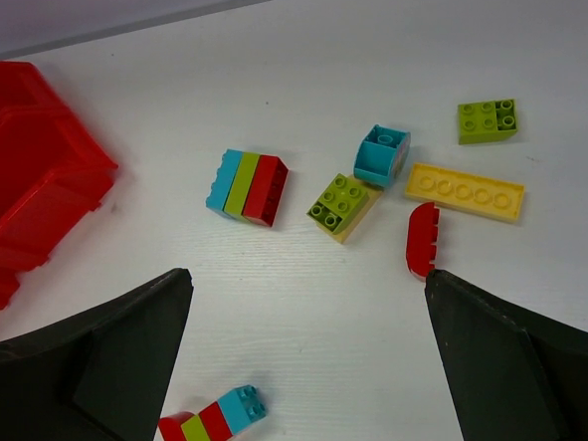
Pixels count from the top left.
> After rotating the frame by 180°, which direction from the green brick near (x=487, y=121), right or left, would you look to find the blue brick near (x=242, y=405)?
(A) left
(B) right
(B) right
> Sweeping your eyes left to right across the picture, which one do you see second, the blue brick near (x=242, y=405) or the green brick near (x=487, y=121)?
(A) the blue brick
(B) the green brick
(B) the green brick
